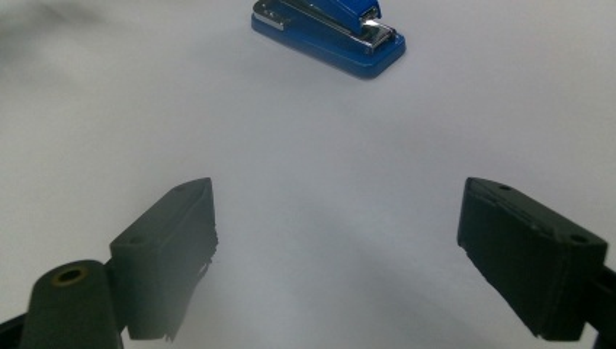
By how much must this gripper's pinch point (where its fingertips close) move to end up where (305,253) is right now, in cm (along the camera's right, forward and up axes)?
(-1.0, 4.1, -3.2)

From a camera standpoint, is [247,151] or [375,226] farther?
[247,151]

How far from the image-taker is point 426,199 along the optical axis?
0.162 meters

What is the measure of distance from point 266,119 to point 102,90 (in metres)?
0.145

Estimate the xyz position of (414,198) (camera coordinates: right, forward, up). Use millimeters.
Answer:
(56, 164, -13)

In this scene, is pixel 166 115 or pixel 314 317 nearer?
pixel 314 317

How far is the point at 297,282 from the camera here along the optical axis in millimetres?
146

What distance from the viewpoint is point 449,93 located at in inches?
8.03

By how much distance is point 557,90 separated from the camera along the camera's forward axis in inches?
7.68

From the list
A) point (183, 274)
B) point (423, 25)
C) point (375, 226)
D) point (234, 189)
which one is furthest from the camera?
point (423, 25)

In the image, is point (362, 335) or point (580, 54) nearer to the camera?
point (362, 335)

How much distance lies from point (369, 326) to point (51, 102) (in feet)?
0.931

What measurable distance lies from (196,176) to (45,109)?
15.6 centimetres

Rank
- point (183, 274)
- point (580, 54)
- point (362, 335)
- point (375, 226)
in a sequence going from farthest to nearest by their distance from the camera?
point (580, 54) > point (375, 226) > point (362, 335) > point (183, 274)

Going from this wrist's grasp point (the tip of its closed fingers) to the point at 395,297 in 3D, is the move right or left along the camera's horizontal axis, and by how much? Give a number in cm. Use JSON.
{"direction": "right", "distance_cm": 3.0}

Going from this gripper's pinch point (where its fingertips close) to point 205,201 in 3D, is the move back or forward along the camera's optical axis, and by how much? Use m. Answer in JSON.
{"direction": "back", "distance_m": 0.026}

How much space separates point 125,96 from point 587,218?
298 millimetres

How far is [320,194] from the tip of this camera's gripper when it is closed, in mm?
60

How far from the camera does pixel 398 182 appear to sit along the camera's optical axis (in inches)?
6.71

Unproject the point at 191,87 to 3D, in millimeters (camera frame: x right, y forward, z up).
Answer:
(-88, 238, 65)

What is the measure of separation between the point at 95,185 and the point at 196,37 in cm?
15.8

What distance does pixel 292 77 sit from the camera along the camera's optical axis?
23.2 centimetres

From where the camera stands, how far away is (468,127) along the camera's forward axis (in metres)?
0.186

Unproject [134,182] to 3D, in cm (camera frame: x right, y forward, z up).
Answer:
(-10.6, 19.2, -0.5)

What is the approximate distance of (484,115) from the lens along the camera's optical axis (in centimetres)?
19.0

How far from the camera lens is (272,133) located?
0.202 metres

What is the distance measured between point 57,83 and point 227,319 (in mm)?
255
